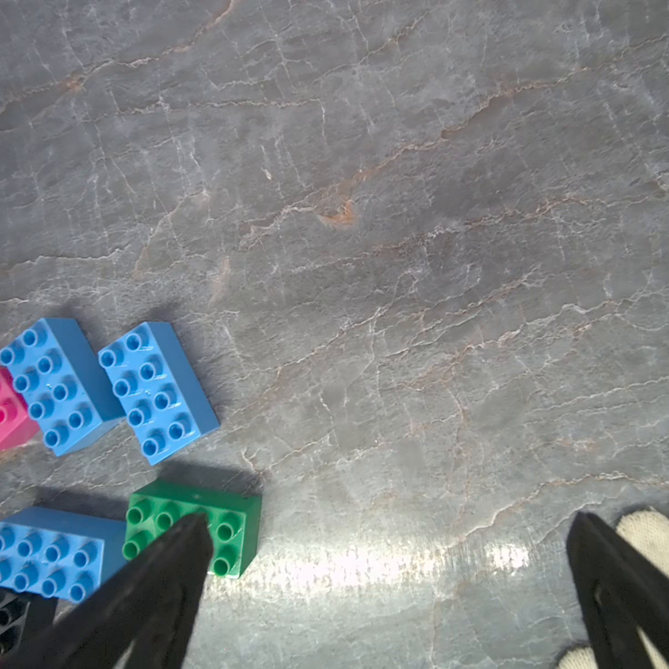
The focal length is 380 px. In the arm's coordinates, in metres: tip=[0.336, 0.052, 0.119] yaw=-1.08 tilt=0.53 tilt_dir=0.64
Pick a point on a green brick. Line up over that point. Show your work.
Green brick: at (230, 538)
Going straight down, the gripper lands at: (404, 439)
Gap right in the picture ~ -0.086 m
Gap up in the picture ~ -0.042 m
Picture right, in the arm's axes = (cos(yaw), sin(yaw)) = (cos(-1.08), sin(-1.08)) = (0.471, -0.882)
Picture up, in the arm's axes = (-sin(yaw), cos(yaw)) = (0.882, 0.471)
Move = gap right * picture right + gap up * picture up = -0.086 * (0.471, -0.882) + (-0.042) * (0.882, 0.471) = (-0.078, 0.056) m
New position = tip + move = (0.336, 0.052) + (-0.078, 0.056) = (0.258, 0.108) m
Length of the move = sqrt((-0.078)**2 + 0.056**2) = 0.096 m
Lined up already (within 0.02 m)? 0.096 >= 0.02, so no
